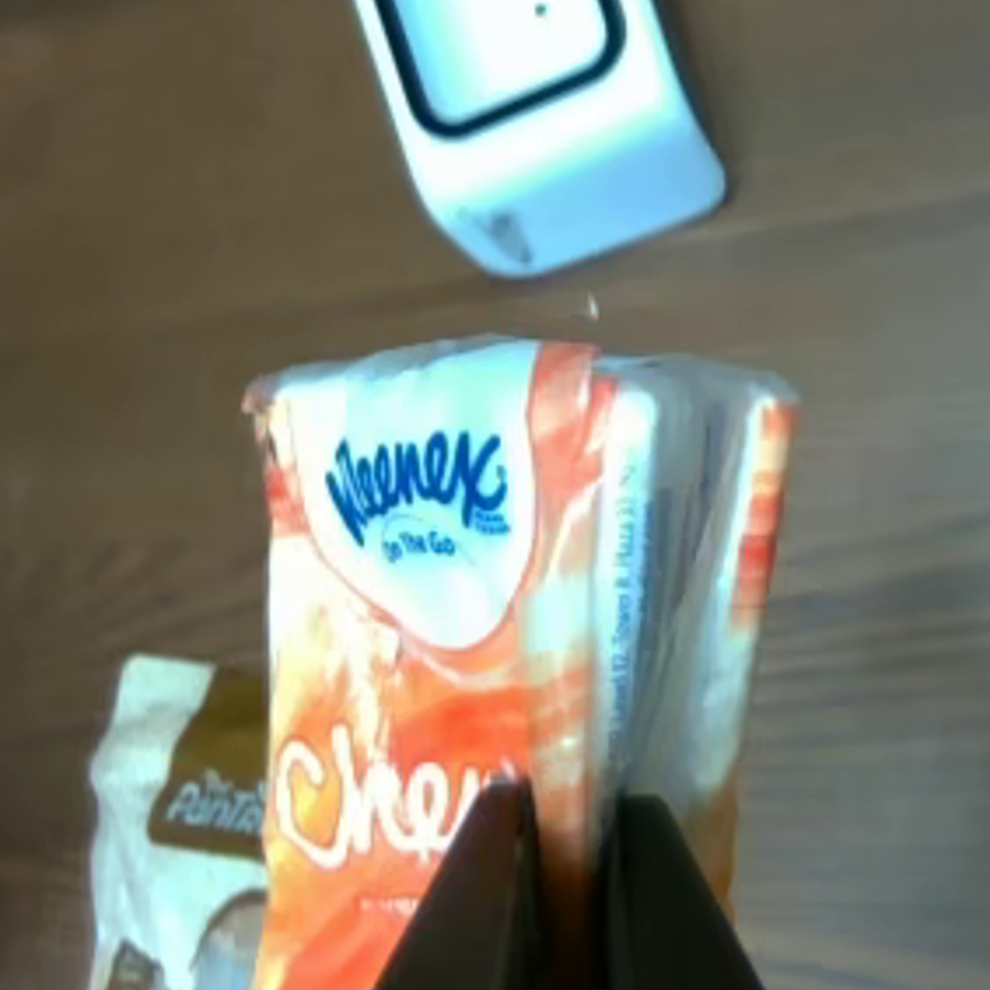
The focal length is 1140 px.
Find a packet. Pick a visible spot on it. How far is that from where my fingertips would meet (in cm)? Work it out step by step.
Where the fingertips would meet: at (586, 852), depth ≈ 9.5 cm
Packet: at (522, 491), depth ≈ 9.4 cm
Ahead = object depth - fingertip depth = 9.4 - 9.5 = -0.1 cm
Right of the fingertips ≈ -0.5 cm
Down from the fingertips ≈ -3.0 cm
Distance = sqrt(ahead^2 + right^2 + down^2) = sqrt((-0.1)^2 + (-0.5)^2 + (-3.0)^2) = 3.0 cm
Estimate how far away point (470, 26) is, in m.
0.34
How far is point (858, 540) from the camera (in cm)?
33.7
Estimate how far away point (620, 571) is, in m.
0.09
